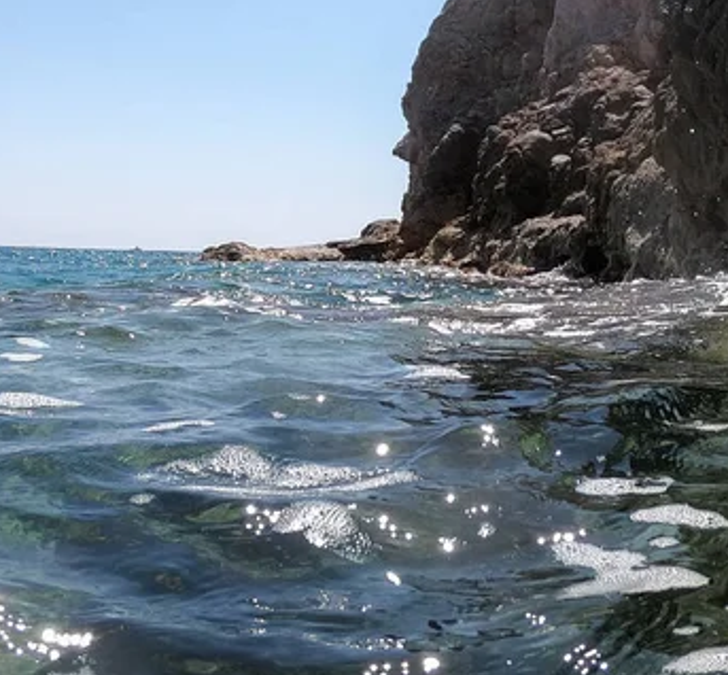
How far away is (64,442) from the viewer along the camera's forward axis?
461cm

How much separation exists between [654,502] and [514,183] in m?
31.2

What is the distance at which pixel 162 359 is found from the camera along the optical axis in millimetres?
7849

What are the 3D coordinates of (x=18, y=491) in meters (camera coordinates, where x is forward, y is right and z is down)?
(3.76, -1.32, 0.58)

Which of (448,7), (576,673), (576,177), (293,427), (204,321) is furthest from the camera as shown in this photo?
(448,7)

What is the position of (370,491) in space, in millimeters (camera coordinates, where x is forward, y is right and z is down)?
(3795, 22, 577)

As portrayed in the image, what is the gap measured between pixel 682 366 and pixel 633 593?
4133 mm

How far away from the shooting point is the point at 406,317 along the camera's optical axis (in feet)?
39.3

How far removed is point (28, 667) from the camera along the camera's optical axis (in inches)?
90.7

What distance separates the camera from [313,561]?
307 centimetres

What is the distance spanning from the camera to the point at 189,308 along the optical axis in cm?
1269

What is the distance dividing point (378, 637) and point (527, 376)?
423 centimetres

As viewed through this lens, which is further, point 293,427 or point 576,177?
point 576,177

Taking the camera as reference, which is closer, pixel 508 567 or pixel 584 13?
pixel 508 567

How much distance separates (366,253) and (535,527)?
4262 cm

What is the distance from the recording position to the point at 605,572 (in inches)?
113

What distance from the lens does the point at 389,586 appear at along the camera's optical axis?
2.86 m

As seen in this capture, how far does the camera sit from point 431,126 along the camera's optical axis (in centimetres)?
4479

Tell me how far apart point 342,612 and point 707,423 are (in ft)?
8.72

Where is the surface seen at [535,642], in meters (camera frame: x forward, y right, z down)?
(2.41, 0.41, 0.72)

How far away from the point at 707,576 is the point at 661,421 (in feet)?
7.12

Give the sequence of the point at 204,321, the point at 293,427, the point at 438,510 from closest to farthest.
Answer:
the point at 438,510 < the point at 293,427 < the point at 204,321
